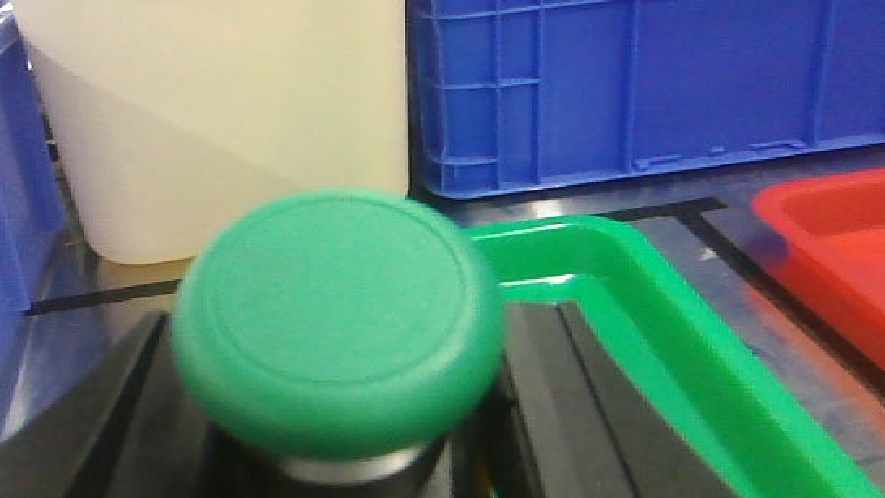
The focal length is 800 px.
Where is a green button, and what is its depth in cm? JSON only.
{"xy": [334, 323], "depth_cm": 8.3}
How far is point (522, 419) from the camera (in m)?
0.09
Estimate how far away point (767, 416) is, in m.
0.32
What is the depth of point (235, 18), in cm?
45.8
